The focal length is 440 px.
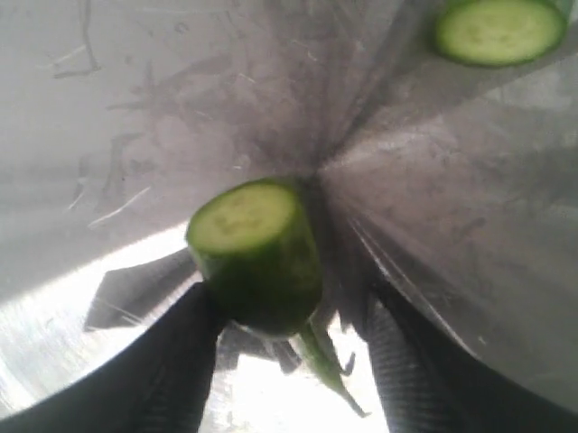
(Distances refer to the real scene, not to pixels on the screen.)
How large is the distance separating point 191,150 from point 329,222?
0.04 metres

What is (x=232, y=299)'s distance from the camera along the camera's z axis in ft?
0.33

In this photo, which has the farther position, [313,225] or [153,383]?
[313,225]

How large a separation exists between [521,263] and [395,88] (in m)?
0.06

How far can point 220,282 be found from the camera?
3.92 inches

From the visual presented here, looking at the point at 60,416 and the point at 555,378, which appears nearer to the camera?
the point at 60,416

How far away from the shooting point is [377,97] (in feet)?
0.39

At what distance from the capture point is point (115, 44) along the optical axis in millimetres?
118

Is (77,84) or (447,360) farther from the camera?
(77,84)

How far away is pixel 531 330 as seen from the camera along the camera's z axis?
0.12m

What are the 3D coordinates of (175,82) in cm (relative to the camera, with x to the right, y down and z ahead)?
(-3.0, -3.1, 12.0)

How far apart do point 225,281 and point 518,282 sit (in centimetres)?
7.9

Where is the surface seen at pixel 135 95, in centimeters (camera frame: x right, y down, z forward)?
(-4.1, -2.7, 12.0)

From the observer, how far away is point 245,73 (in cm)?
11.9

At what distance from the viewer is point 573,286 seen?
12.0 cm

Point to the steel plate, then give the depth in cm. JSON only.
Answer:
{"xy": [135, 108], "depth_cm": 12.1}

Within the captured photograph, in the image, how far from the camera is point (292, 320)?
105 millimetres

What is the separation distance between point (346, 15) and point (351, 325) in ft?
0.27

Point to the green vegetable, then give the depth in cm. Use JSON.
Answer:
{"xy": [257, 261], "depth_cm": 9.5}
